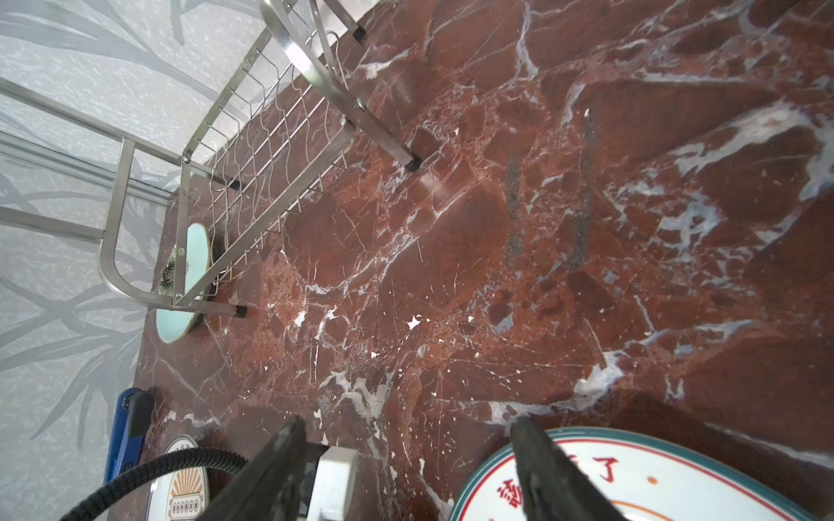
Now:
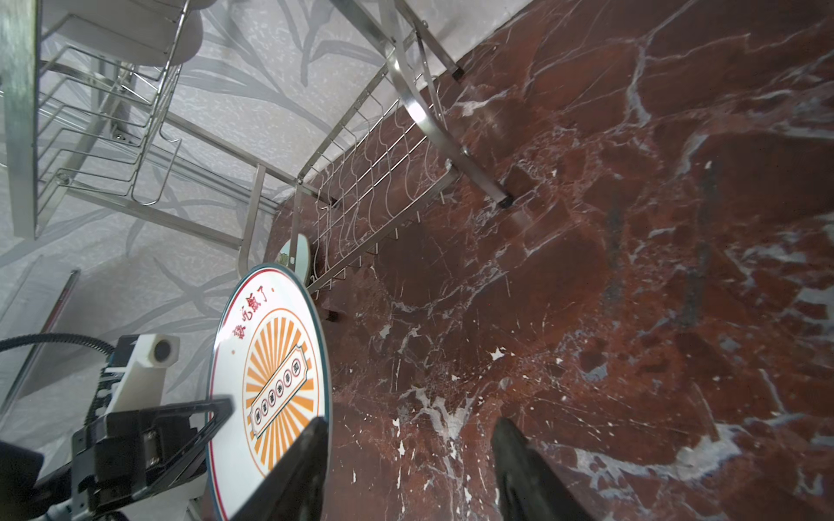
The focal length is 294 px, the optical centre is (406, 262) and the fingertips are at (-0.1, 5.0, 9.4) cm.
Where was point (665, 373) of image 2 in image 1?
[561, 313]
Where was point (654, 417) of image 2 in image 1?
[554, 356]
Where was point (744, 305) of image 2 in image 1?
[620, 240]
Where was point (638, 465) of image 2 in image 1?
[543, 405]
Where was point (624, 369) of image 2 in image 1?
[527, 316]
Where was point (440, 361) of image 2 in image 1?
[359, 339]
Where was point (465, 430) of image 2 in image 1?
[387, 407]
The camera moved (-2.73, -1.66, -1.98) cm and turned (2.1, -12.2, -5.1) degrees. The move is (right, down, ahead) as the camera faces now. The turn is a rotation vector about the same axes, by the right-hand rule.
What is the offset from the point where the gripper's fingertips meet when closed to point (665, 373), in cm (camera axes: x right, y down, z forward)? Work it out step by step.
In image 1: (561, 313)
Lens distortion: small, but non-square pixels can throw off triangulation
Depth ~ 18.3 cm
Right of the camera ~ 16.2 cm
Down from the camera ~ 6.5 cm
From the fingertips = (right, down, depth) - fingertips = (16.2, 6.5, 18.3) - (-0.1, 5.0, 9.4) = (16.3, 1.5, 8.9) cm
Between the fingers? no
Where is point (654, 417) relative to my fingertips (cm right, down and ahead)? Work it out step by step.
In image 1: (554, 356)
Lens distortion: small
Corrected for the turn = (554, 356) rotated by (-2.1, 12.2, 5.1) degrees = (635, 401)
Parallax in x = 635 - 654 = -19 px
Pixels from centre = 635 - 406 = 229 px
Depth = (focal length * move right - pixels from centre * move ahead) / parallax = (294 * (-2.73) - 229 * (-1.98)) / (-19) = (-802.62 - (-453.42)) / (-19) = -349.2 / (-19) = 18.4 cm
Right of the camera ~ 15.7 cm
Down from the camera ~ 9.1 cm
From the fingertips = (right, down, depth) - fingertips = (15.7, 9.1, 18.4) - (-0.1, 5.0, 9.4) = (15.8, 4.1, 9.0) cm
Between the fingers? no
